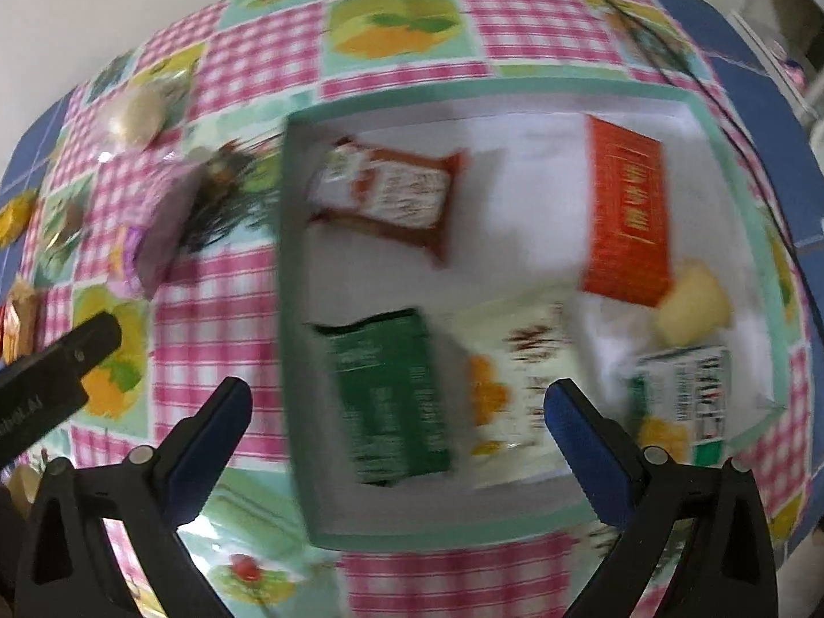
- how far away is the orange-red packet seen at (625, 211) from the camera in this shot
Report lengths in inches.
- about 6.5 in
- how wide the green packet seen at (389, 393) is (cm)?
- about 4.4 cm
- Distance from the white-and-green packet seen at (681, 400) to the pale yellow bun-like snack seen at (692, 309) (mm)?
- about 45 mm
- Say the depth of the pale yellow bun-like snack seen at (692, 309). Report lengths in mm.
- about 127 mm
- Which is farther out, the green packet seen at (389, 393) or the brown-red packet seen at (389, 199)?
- the brown-red packet
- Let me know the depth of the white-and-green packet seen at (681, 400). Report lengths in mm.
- about 118 mm
